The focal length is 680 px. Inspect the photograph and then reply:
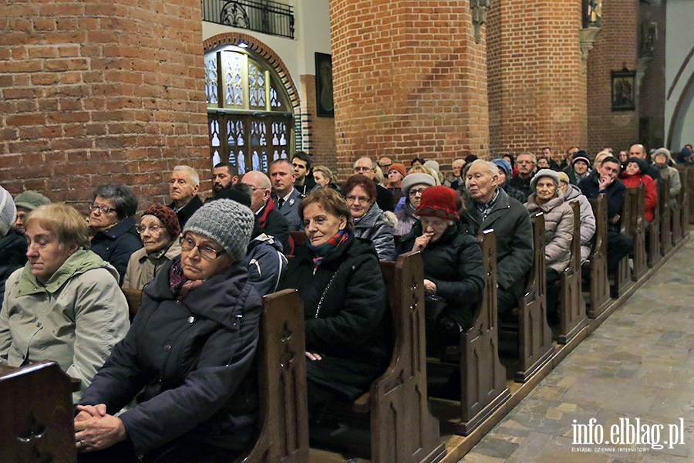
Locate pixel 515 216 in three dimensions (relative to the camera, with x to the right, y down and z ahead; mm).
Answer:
(1183, -106, 4773)

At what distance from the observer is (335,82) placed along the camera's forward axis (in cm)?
959

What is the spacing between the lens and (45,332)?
9.09ft

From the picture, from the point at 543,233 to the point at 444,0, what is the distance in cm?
461

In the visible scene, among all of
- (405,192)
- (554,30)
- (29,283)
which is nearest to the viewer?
(29,283)

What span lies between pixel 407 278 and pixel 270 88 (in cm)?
1438

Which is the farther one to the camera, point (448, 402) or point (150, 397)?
point (448, 402)

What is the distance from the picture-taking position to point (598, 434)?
13.1ft

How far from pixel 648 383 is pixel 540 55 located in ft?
32.7

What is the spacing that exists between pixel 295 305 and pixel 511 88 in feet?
39.9

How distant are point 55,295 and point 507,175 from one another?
17.8 feet

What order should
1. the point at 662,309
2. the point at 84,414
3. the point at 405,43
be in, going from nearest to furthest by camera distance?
the point at 84,414 → the point at 662,309 → the point at 405,43

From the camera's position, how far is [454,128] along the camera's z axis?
29.1ft

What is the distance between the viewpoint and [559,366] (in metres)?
5.29

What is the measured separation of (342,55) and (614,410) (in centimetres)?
628

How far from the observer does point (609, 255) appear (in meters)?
7.08

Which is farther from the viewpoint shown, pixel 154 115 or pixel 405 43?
pixel 405 43

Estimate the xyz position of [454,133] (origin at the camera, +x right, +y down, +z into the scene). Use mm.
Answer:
(1408, -1277, 8898)

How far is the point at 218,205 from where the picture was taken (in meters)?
2.60

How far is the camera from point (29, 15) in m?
4.81

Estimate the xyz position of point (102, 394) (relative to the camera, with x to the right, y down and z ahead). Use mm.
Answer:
(-912, 609, 2539)

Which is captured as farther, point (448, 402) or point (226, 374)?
point (448, 402)

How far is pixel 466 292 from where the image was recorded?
3912mm
